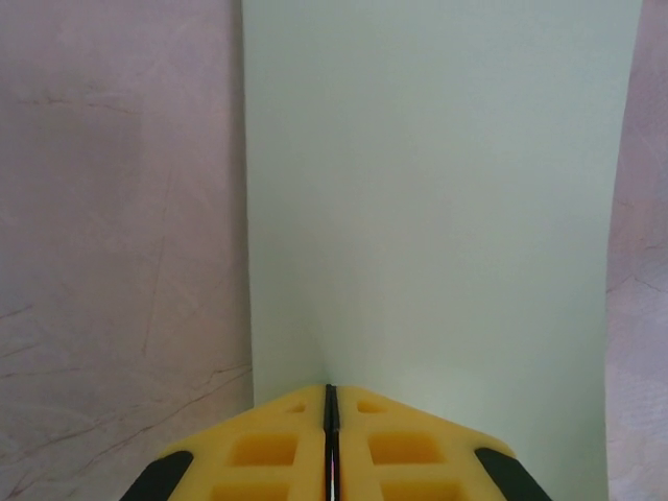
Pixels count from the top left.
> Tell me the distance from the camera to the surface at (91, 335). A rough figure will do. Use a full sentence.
The camera is separated from the surface at (91, 335) by 7 cm.
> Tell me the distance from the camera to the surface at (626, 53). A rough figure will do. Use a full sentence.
The camera is separated from the surface at (626, 53) by 15 cm.
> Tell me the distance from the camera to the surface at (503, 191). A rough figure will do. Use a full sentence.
The camera is separated from the surface at (503, 191) by 12 cm.
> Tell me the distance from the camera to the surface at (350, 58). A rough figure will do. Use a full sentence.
The camera is separated from the surface at (350, 58) by 9 cm.
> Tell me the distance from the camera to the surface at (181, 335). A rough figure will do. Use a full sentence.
The camera is separated from the surface at (181, 335) by 8 cm.
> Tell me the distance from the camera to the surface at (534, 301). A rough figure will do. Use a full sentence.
The camera is separated from the surface at (534, 301) by 14 cm.
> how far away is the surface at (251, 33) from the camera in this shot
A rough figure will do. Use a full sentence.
Measured from the camera, the surface at (251, 33) is 8 cm away.
